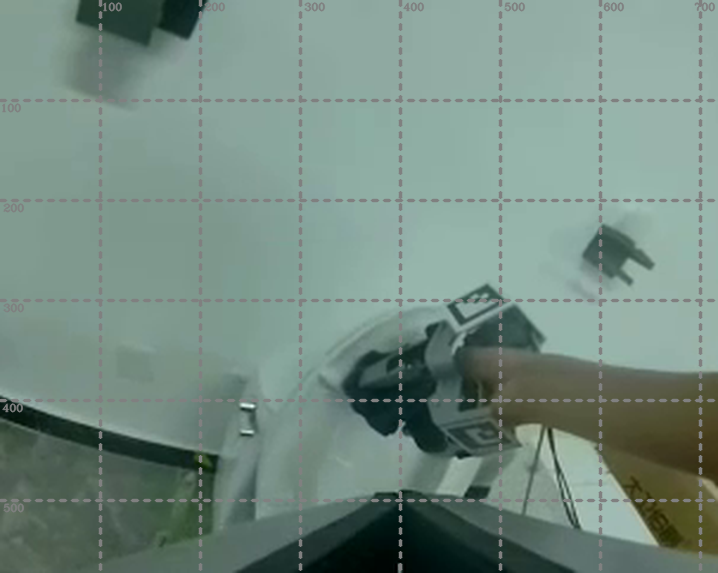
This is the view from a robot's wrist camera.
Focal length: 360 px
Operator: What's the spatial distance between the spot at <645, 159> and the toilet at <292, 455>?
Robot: 1.039 metres
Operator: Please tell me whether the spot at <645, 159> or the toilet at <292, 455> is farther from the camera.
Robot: the spot at <645, 159>
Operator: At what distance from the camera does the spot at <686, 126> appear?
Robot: 0.712 metres
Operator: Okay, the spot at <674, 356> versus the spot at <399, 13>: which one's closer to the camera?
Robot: the spot at <399, 13>
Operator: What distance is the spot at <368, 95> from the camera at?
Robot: 0.599 metres
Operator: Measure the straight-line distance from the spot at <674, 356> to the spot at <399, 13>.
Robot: 1.570 metres
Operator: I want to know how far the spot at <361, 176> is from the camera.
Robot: 0.663 metres
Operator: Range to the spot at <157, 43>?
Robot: 0.497 metres
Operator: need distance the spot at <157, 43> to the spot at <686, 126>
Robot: 1.213 metres
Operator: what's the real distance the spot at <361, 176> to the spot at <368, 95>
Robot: 0.145 metres
